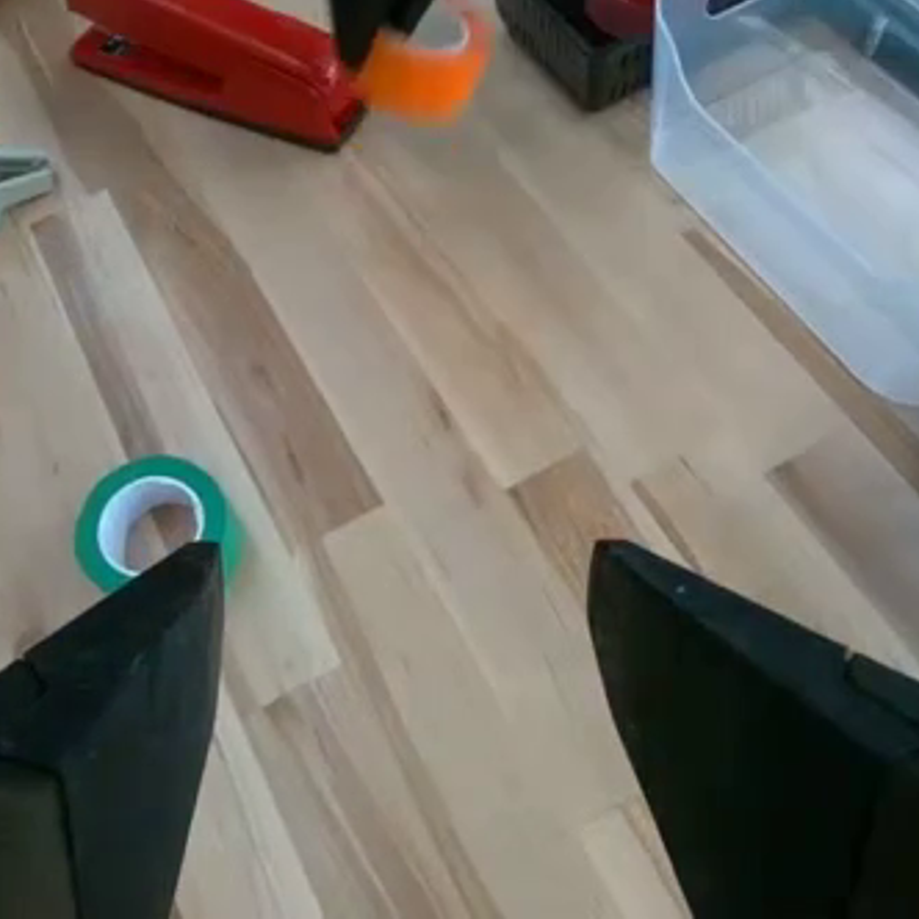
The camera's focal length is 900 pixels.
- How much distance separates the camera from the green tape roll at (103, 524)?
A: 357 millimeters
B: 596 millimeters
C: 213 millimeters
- A
